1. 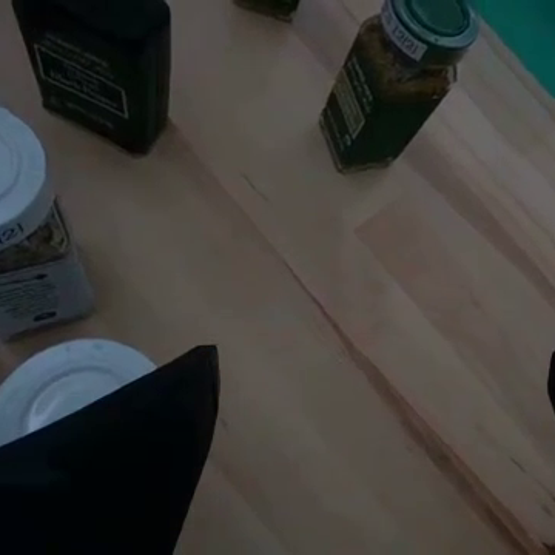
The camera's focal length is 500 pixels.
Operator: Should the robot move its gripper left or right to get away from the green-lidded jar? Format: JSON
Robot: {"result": "left"}
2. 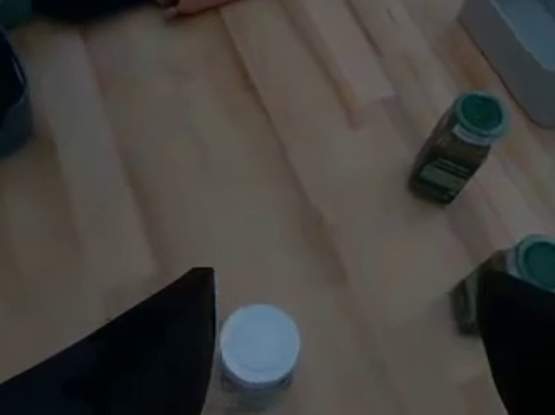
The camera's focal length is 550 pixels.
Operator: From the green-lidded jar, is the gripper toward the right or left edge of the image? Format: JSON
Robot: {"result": "left"}
